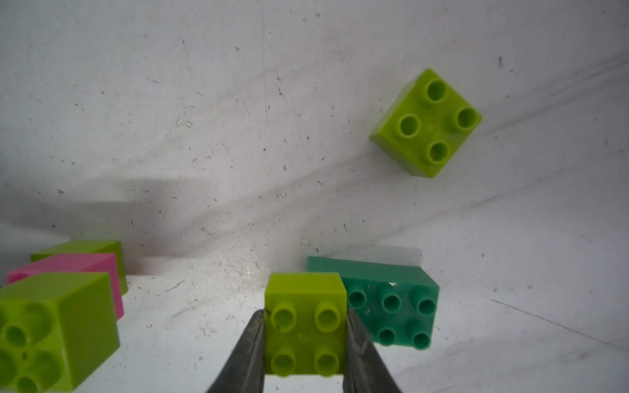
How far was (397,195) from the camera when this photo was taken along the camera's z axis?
4.55 inches

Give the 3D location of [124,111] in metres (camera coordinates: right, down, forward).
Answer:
(-0.096, -0.042, 0.116)

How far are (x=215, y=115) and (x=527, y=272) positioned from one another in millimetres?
182

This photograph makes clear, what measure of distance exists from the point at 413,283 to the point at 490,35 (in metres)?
0.115

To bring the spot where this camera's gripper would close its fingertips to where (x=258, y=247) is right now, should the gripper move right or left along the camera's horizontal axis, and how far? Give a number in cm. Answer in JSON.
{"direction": "left", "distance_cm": 2.8}

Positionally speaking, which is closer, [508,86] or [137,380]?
[508,86]

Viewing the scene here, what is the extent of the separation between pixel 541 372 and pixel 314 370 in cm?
13.9

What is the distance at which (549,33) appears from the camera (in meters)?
0.103

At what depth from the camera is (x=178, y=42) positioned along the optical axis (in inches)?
4.34

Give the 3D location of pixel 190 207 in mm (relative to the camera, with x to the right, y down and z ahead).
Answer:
(-64, 6, 121)

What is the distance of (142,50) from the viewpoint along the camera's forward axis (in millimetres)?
111

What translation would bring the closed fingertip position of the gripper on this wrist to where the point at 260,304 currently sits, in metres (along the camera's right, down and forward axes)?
(-0.028, 0.008, 0.032)

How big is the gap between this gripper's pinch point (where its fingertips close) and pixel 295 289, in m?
0.021

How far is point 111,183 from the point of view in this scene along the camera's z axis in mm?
122

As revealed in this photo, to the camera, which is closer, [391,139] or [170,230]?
[391,139]

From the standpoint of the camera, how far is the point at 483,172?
11.2cm

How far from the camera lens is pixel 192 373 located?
136 mm

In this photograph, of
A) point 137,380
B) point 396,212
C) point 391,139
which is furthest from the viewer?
point 137,380

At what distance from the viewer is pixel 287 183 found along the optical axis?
0.384ft

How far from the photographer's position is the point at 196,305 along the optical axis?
130mm

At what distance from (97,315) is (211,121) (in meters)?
0.089

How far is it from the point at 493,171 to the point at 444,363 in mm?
103

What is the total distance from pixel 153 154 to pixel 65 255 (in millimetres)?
60

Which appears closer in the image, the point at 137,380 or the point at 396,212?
the point at 396,212

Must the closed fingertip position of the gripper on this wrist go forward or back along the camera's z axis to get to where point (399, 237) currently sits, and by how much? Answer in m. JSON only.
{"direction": "forward", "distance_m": 0.023}

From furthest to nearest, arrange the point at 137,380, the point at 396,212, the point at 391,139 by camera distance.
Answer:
the point at 137,380, the point at 396,212, the point at 391,139

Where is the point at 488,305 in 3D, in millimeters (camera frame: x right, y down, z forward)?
(100, 56, 121)
